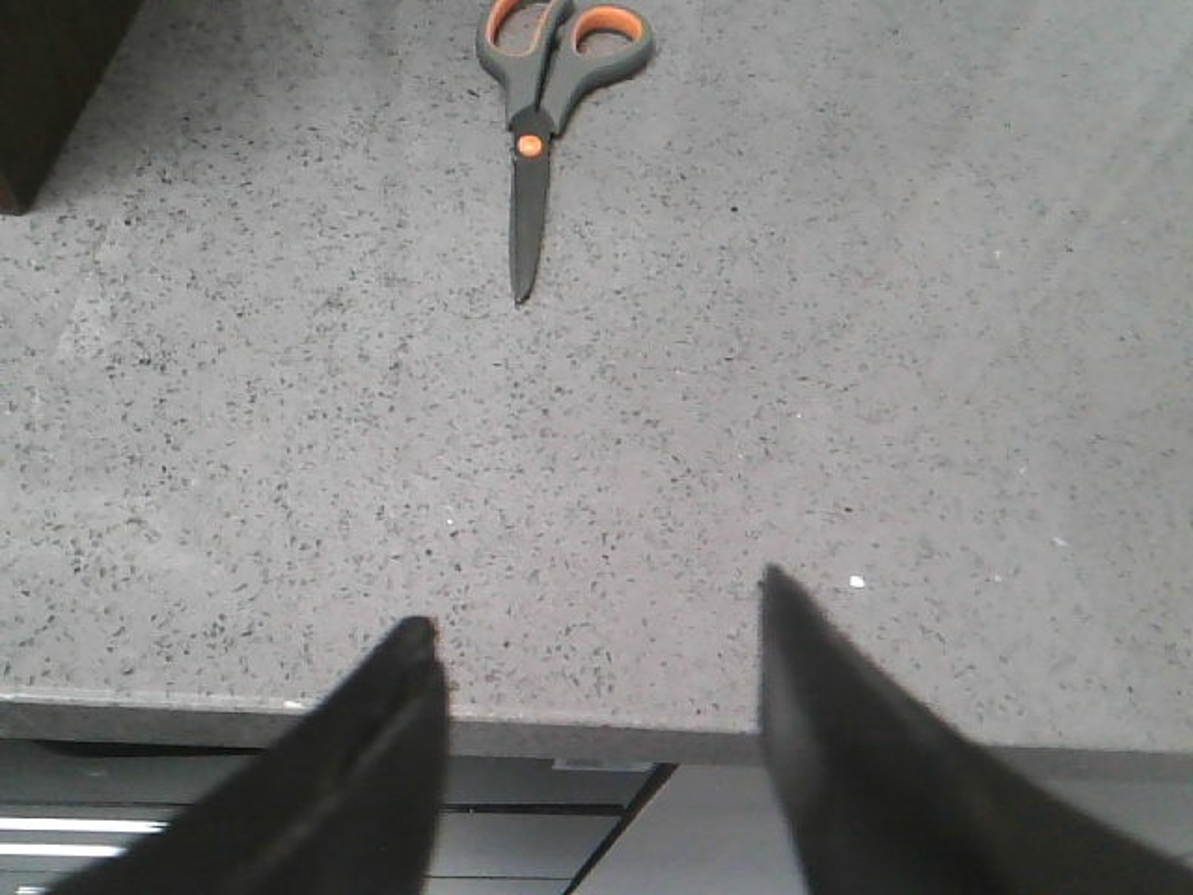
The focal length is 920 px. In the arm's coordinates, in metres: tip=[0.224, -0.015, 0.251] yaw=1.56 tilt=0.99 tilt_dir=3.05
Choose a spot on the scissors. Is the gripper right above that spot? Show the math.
Scissors: at (545, 79)
Where the gripper would land: (550, 888)
Gap right in the picture ≈ -0.009 m
Gap up in the picture ≈ 0.323 m
Picture right, in the arm's axes = (cos(yaw), sin(yaw)) = (cos(1.56), sin(1.56)) = (0.011, 1.000)
Picture up, in the arm's axes = (-sin(yaw), cos(yaw)) = (-1.000, 0.011)
Move = gap right * picture right + gap up * picture up = -0.009 * (0.011, 1.000) + 0.323 * (-1.000, 0.011) = (-0.323, -0.005) m
Goal = tip + move = (0.224, -0.015) + (-0.323, -0.005) = (-0.099, -0.020) m
Length of the move = sqrt((-0.323)^2 + (-0.005)^2) = 0.323 m
Lined up (within 0.02 m)? 0.323 >= 0.02, so no
